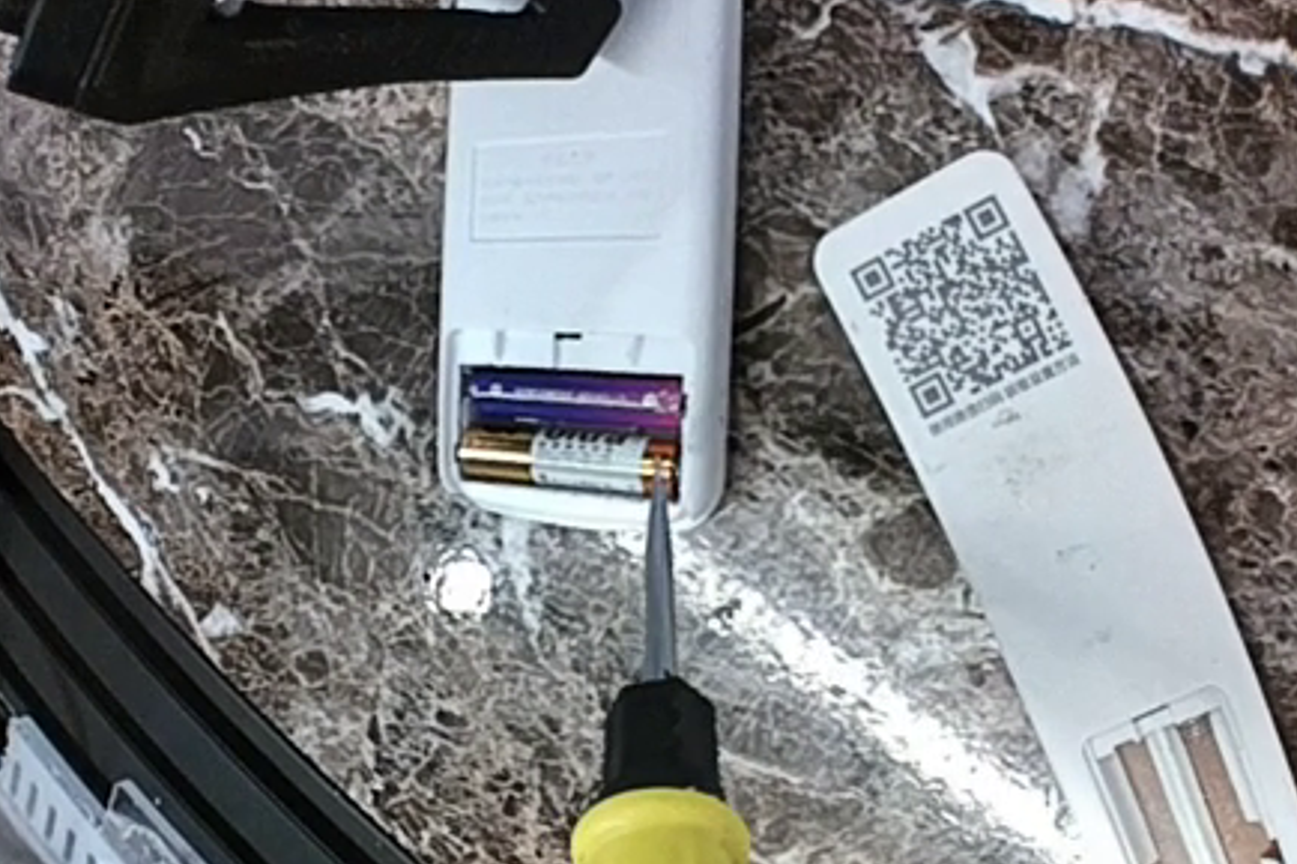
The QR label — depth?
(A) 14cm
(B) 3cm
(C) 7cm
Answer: A
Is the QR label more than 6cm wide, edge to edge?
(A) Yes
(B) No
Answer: B
